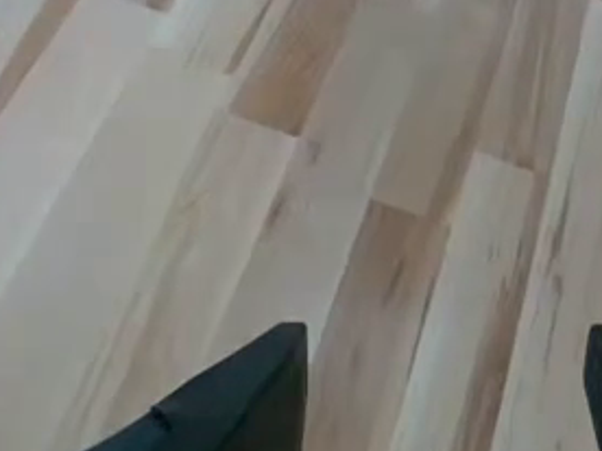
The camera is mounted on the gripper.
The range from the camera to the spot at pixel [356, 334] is 13in.
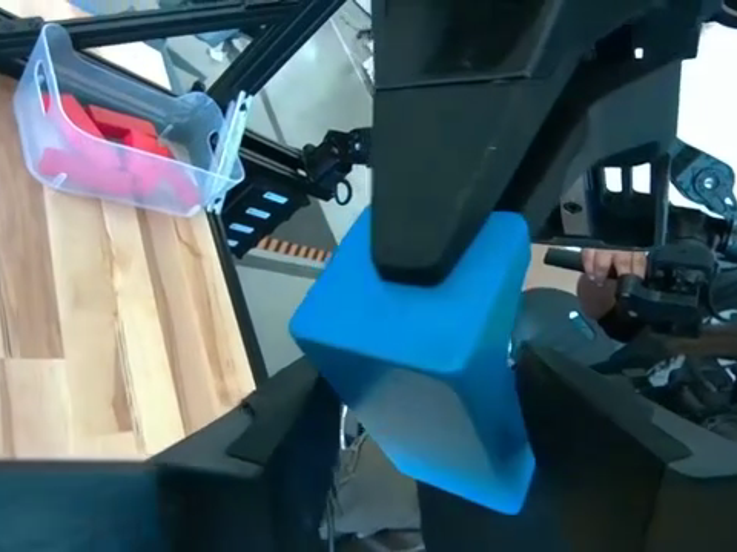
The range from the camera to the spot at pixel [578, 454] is 3in.
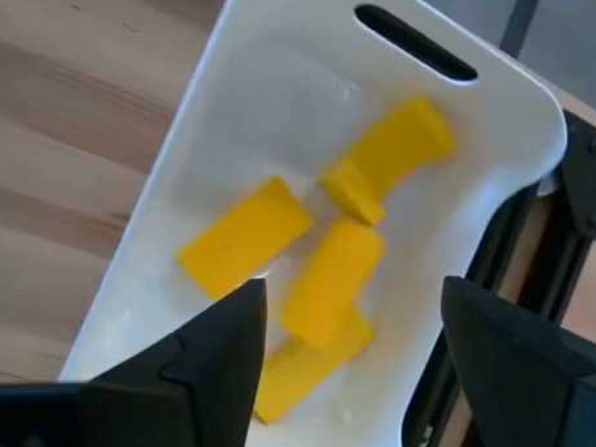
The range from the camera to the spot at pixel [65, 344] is 8in.
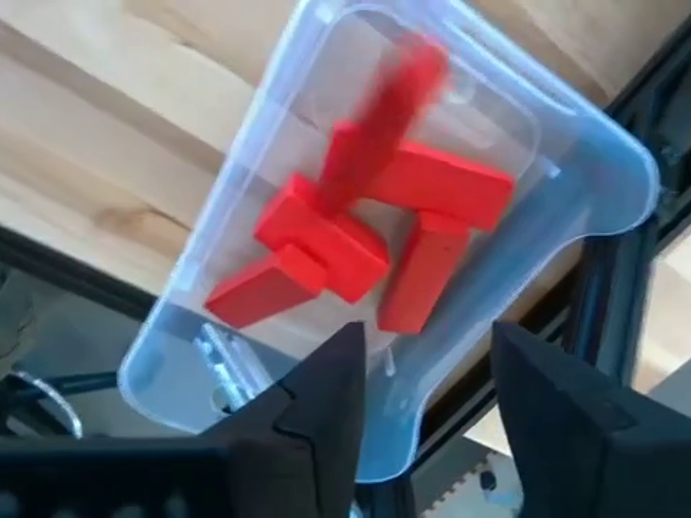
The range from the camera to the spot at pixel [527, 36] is 8in.
